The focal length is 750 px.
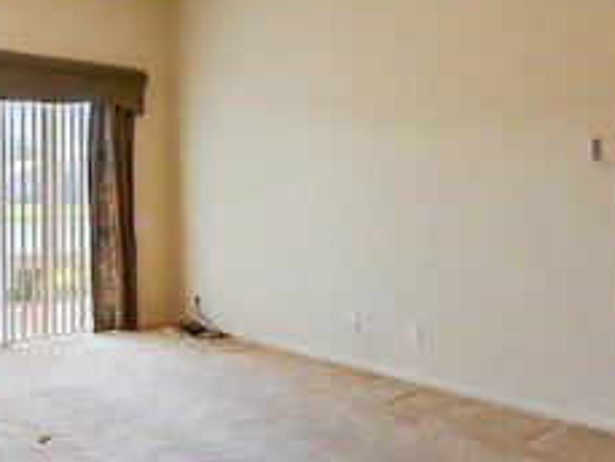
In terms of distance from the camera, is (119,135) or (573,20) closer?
(573,20)

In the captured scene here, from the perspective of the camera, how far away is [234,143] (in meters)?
5.72

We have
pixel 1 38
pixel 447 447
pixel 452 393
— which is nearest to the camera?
pixel 447 447

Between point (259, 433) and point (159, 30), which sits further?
point (159, 30)

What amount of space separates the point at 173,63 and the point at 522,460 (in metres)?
4.37

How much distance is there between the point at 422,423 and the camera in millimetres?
3720

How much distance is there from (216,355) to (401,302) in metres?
1.48

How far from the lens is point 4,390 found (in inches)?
177

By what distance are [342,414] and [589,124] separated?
1907mm

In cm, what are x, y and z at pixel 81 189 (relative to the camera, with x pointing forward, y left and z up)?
(601, 176, 34)

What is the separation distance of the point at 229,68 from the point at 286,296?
1.79m

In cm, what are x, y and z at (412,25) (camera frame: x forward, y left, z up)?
(428, -62, 120)

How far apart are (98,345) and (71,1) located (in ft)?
8.57

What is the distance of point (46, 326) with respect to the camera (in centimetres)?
593

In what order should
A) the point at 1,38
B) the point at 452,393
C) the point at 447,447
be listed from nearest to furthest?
the point at 447,447 < the point at 452,393 < the point at 1,38

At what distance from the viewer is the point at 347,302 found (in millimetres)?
4852

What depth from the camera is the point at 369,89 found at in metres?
4.59

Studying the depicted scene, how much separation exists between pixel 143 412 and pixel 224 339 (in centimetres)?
174

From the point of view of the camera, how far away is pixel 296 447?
11.3 feet

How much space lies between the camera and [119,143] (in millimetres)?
6045

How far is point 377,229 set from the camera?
461cm

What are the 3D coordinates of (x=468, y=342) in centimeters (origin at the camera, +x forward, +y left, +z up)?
(410, -90, -61)
